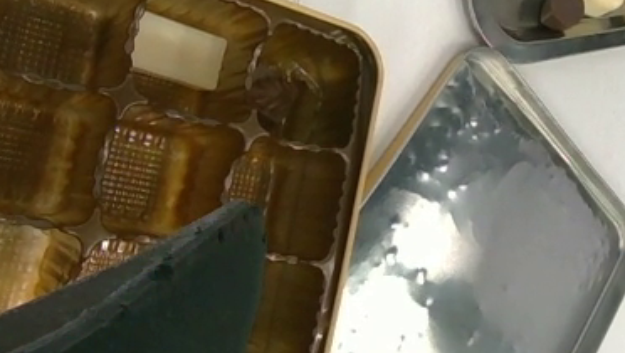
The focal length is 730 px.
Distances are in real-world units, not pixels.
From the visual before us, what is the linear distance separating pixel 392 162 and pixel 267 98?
0.273 feet

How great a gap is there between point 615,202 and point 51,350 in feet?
1.295

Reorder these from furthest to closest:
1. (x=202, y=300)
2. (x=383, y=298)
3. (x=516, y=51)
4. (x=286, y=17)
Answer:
(x=516, y=51) > (x=383, y=298) > (x=286, y=17) > (x=202, y=300)

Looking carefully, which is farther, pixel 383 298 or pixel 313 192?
pixel 383 298

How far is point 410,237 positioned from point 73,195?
0.151 metres

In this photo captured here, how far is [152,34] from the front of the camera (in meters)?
0.270

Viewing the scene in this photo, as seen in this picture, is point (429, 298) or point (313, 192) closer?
point (313, 192)

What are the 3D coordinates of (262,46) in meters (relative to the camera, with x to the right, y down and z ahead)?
(-0.017, -0.048, 0.276)

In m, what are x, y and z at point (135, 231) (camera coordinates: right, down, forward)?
(-0.062, 0.019, 0.289)

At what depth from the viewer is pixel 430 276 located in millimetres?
362

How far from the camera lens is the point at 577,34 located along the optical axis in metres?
0.401

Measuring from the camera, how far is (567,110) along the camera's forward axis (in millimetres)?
406

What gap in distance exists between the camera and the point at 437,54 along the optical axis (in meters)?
0.362

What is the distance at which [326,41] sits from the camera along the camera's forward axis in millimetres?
281

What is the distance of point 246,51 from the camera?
27.7cm

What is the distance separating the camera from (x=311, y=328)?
0.279m

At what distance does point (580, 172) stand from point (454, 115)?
3.92 inches

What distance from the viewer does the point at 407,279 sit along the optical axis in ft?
1.167

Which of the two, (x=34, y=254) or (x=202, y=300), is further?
(x=34, y=254)

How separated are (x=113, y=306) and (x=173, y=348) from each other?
0.66 inches

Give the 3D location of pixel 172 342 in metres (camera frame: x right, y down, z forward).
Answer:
(-0.019, 0.023, 0.112)

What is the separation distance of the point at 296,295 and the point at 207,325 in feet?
0.521

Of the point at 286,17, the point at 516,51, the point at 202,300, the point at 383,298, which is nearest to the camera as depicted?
the point at 202,300
